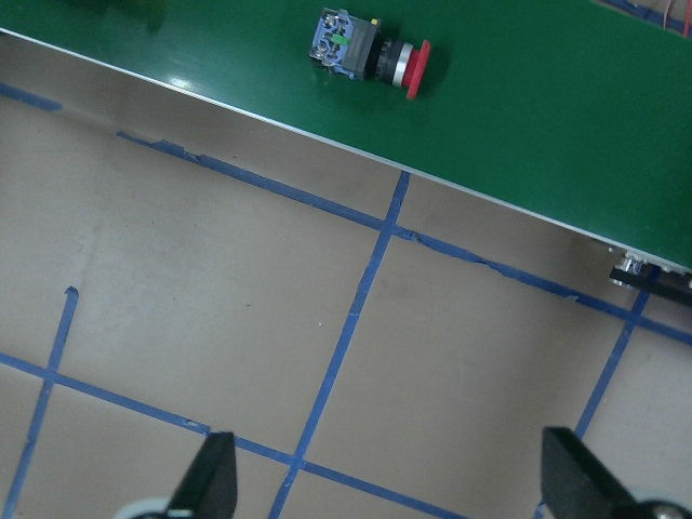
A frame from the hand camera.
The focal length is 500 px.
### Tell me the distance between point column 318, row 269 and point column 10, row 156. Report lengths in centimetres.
Approx. 29.0cm.

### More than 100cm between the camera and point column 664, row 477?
No.

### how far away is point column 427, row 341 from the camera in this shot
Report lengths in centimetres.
Approx. 45.9cm.

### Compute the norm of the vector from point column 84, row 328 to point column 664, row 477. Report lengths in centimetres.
Approx. 56.6cm.

